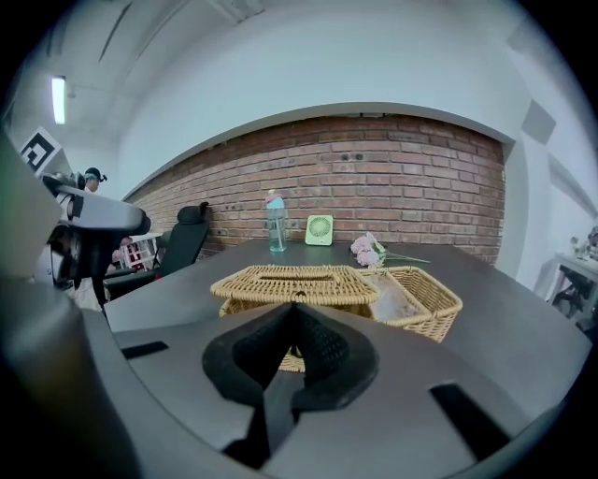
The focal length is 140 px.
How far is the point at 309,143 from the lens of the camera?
69.1cm

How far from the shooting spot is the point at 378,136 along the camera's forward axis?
0.577m

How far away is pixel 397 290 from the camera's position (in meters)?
0.174

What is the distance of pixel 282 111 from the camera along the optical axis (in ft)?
1.851

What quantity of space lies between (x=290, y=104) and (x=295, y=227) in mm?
661

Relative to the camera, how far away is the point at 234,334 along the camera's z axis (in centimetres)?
5.9

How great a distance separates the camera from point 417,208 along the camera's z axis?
59.8 cm

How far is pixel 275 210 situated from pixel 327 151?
0.433 meters

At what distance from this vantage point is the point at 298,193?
2.530ft

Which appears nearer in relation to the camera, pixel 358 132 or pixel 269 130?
pixel 358 132

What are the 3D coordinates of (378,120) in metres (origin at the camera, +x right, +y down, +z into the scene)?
(0.428, -0.606, 0.553)

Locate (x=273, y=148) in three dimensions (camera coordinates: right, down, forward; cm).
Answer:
(-14.2, -52.2, 75.5)

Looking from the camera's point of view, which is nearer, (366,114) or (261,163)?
(366,114)

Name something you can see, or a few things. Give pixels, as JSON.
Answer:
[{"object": "lid", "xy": [294, 282]}]

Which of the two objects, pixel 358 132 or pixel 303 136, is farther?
pixel 303 136

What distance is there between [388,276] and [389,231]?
22.45 inches

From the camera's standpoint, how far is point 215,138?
2.415 ft

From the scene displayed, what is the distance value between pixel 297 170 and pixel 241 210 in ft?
1.489
